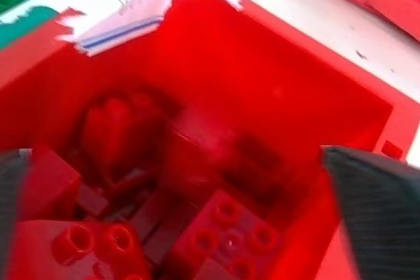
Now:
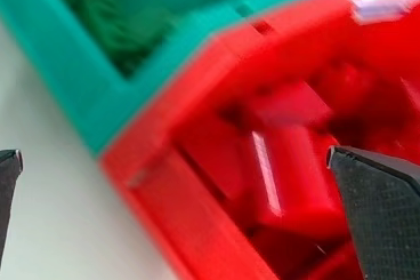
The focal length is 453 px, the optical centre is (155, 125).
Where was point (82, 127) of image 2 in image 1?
out of view
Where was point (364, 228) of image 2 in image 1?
on the gripper
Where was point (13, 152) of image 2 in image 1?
on the gripper
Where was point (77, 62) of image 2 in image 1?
out of view
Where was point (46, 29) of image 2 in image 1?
out of view
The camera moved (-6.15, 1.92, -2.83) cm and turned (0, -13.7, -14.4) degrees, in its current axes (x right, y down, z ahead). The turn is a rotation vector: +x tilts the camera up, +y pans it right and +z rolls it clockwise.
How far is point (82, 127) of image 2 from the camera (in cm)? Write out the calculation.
In image 1: out of view, so can't triangulate
Estimated depth ≈ 17.8 cm
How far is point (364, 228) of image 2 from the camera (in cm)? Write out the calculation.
In image 1: it moves with the camera, so can't triangulate
Estimated depth ≈ 8.8 cm
